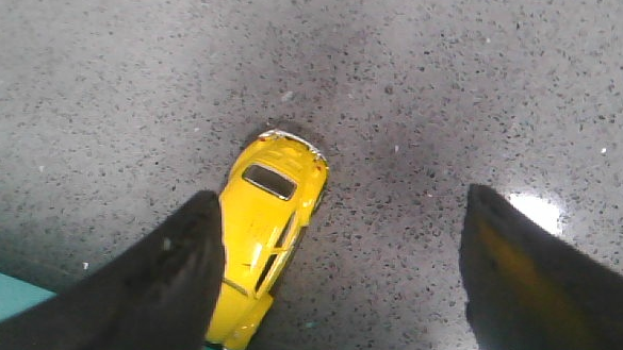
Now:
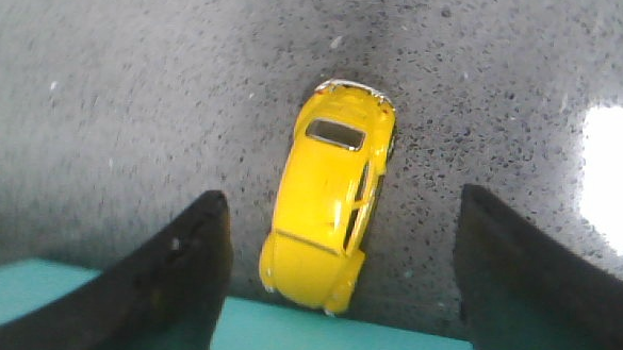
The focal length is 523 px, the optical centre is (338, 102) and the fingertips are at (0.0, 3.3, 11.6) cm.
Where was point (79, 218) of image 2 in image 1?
out of view
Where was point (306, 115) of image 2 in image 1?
[245, 158]
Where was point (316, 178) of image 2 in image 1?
[243, 219]
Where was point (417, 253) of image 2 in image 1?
[322, 306]
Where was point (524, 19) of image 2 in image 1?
[453, 109]
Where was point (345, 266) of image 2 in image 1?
[252, 307]
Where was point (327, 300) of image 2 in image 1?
[228, 338]
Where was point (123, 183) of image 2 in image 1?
[49, 190]
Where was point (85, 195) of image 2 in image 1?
[7, 195]
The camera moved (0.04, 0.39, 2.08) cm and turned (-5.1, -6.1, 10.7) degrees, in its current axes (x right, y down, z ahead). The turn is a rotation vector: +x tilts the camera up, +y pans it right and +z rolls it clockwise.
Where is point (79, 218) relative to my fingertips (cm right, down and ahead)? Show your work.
In image 1: out of view, so can't triangulate
Depth: about 29.3 cm
Right of the camera: about -14.3 cm
Down from the camera: about 6.4 cm
Offset = (right, down, depth) - fingertips = (-14.3, 6.4, 29.3) - (0.0, 3.3, 11.6) = (-14.3, 3.1, 17.7) cm
Between the fingers? no
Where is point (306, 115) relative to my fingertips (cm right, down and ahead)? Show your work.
In image 1: (245, 158)
Lens distortion: small
With the camera's turn undone = (245, 158) rotated by (5.1, 6.1, -10.7) degrees = (309, 122)
Shift in y = 122 - 115 = 7 px, too small to triangulate
Depth: about 23.8 cm
Right of the camera = (x - centre x) * depth / focal length = (306 - 338) * 23.8 / 523 = -1.5 cm
Down from the camera = (y - centre y) * depth / focal length = (115 - 102) * 23.8 / 523 = 0.6 cm
Offset = (right, down, depth) - fingertips = (-1.5, 0.6, 23.8) - (0.0, 3.3, 11.6) = (-1.5, -2.7, 12.2) cm
Between the fingers? no
